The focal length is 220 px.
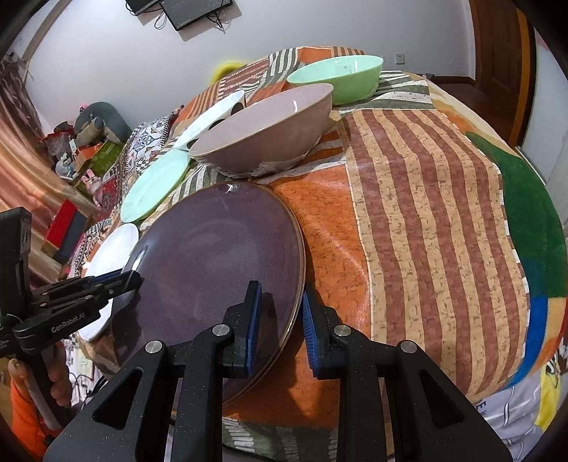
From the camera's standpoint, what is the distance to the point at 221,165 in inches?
6.96

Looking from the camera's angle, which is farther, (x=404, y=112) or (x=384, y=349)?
(x=404, y=112)

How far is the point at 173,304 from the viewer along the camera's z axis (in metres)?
0.159

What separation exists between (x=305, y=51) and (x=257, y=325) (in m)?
0.773

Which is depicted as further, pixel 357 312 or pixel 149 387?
pixel 357 312

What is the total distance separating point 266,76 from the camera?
51.3 cm

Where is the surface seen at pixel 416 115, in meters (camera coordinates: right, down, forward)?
(0.148, -0.129, 0.174)

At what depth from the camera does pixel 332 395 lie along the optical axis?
0.294ft

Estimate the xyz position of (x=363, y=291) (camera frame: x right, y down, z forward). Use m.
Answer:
(0.048, 0.031, 0.113)

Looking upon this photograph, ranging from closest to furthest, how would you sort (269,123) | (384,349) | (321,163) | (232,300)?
(384,349) → (232,300) → (321,163) → (269,123)

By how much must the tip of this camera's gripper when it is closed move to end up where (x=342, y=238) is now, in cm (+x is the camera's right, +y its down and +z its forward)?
(3.9, -3.5, 0.5)

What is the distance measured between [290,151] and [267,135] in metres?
0.032

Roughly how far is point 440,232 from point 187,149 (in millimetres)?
325

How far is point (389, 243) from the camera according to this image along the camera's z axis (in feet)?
0.410

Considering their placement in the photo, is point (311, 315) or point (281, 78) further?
point (281, 78)

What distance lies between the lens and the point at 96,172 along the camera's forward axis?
1104 mm

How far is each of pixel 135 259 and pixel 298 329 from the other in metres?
0.186

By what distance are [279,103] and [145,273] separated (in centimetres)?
24.5

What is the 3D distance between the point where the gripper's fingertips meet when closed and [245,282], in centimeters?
2.7

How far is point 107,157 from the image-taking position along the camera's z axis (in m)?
1.163

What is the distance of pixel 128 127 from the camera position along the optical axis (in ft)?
4.335

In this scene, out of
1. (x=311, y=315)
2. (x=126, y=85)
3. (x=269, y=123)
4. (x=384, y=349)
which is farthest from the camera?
(x=126, y=85)

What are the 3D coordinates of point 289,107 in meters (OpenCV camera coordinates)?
(0.013, -0.150, 0.225)

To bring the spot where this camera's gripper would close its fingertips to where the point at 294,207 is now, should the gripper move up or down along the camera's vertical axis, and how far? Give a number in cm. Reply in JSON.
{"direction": "up", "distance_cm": 5.7}

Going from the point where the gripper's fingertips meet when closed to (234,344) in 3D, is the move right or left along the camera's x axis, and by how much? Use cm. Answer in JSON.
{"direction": "left", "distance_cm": 1.7}

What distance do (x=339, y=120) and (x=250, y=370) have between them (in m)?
0.236

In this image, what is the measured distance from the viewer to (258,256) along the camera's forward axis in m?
0.148
